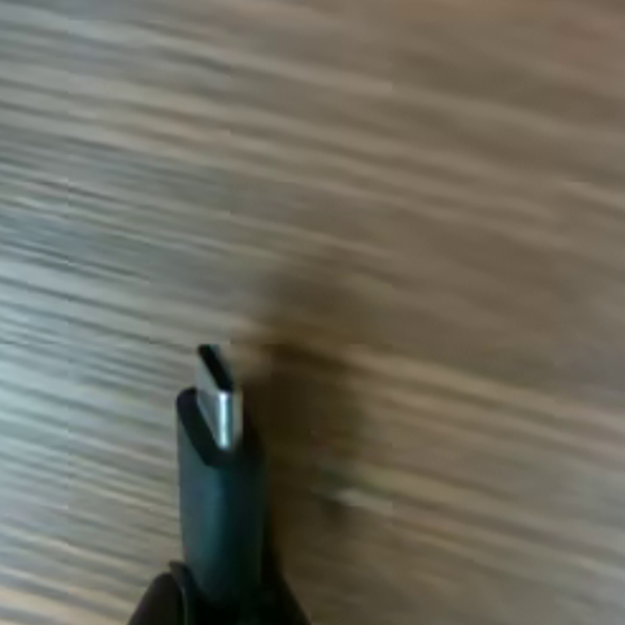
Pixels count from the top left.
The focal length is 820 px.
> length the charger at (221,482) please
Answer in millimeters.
It's 26 millimeters long.
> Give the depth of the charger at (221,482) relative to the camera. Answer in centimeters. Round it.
Roughly 8 centimeters.
